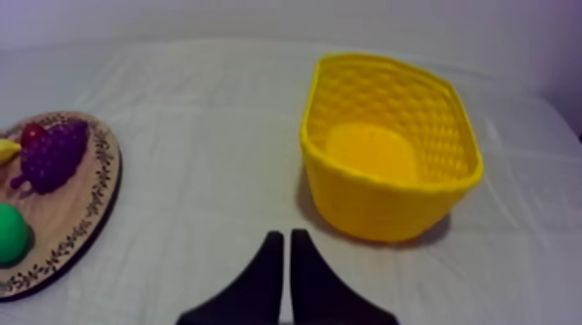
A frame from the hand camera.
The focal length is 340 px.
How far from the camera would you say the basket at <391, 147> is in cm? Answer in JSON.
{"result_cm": 44.5}

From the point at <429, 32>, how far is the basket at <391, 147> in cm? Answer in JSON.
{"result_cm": 32.5}

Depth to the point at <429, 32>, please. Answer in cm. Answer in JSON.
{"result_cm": 60.9}

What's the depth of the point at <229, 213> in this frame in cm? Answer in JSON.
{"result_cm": 34.2}

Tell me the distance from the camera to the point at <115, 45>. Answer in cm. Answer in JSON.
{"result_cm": 57.4}

